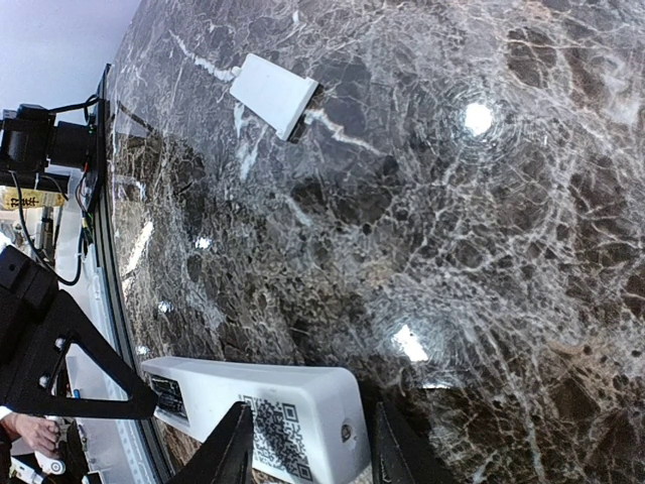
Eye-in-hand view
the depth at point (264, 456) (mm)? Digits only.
97

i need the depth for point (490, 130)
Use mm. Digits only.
80

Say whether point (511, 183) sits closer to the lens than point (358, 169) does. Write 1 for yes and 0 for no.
1

